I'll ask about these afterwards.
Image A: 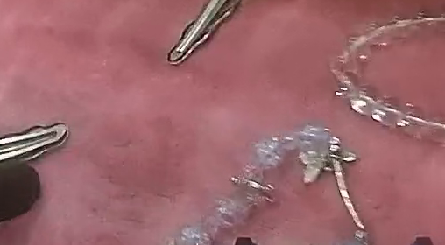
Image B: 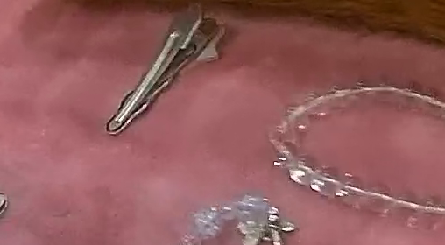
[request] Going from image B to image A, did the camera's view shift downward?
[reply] yes
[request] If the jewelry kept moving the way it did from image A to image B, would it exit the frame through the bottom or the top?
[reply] the bottom
